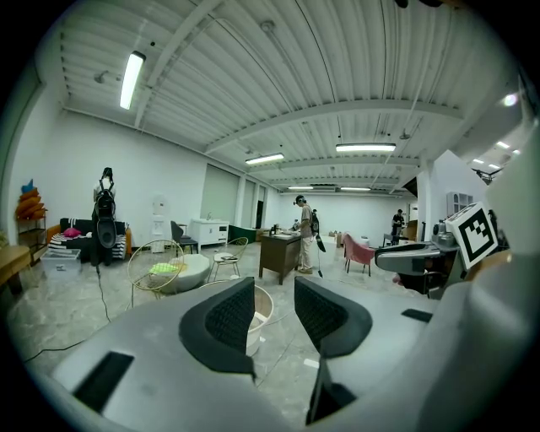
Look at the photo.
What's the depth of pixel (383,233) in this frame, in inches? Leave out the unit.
169.8
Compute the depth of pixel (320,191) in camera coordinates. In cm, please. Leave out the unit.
515.1
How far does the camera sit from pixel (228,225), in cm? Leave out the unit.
381.7
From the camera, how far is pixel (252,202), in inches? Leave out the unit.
211.3
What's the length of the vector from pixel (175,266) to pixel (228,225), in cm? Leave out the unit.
234.0
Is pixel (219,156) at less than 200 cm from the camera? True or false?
false
